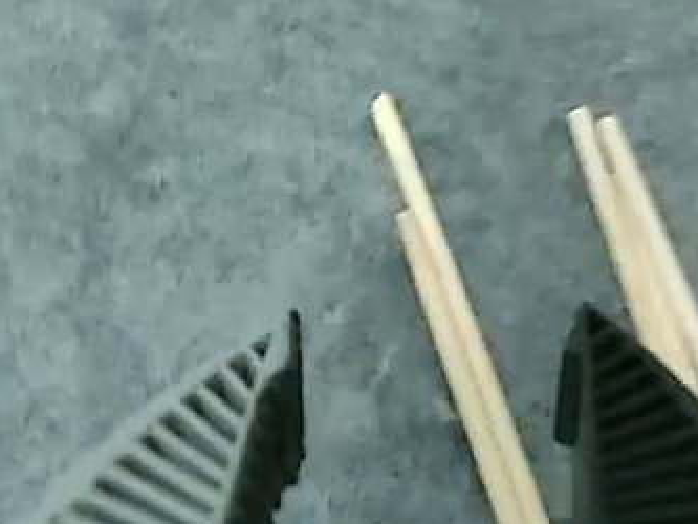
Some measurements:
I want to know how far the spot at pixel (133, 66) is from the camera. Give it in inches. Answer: 8.4 in.
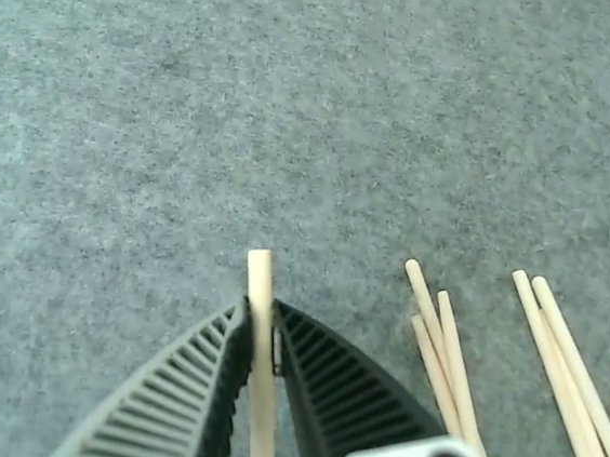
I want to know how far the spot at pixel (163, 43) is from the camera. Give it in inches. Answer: 8.6 in.
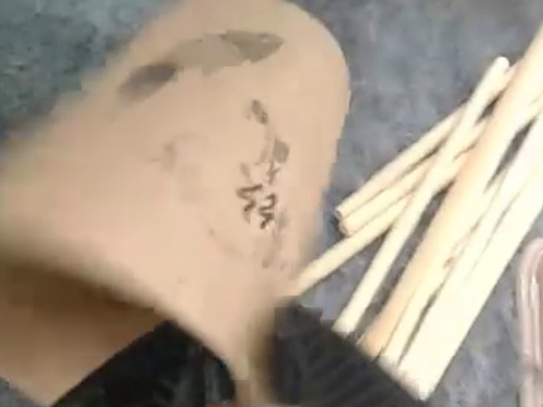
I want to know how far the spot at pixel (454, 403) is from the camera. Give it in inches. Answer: 9.1 in.
